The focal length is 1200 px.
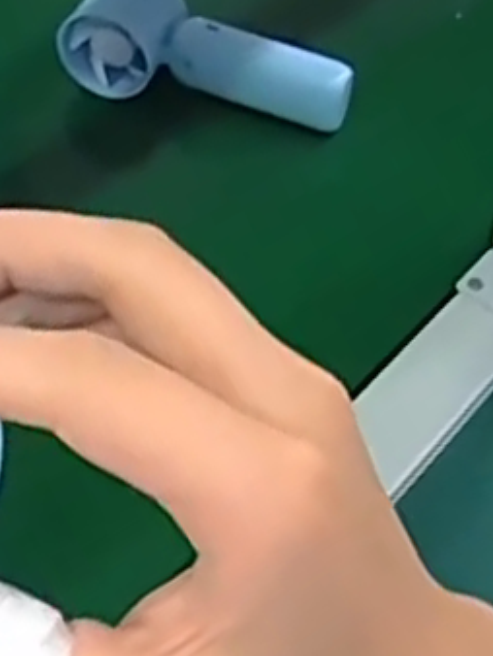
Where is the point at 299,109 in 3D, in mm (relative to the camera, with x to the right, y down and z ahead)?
(28, -116, 630)

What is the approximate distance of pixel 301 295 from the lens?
68.5cm

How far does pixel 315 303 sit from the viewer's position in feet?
2.240

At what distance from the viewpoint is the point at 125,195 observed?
699 millimetres

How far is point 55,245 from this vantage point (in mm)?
224

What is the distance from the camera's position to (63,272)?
225 mm

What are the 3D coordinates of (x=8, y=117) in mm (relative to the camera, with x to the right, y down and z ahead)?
(-168, -149, 853)

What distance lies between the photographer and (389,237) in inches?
25.57

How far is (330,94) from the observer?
619 mm

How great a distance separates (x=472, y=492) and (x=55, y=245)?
12.87 inches

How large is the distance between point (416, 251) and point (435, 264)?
0.013 metres

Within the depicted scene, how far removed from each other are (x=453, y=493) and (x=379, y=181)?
0.660ft

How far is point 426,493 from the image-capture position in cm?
51.7

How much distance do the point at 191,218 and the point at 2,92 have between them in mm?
236

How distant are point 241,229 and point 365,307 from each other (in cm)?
8.3

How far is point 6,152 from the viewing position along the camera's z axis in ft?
2.831

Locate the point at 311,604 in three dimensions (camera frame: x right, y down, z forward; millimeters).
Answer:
(12, 48, 217)

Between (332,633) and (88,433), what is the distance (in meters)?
0.058
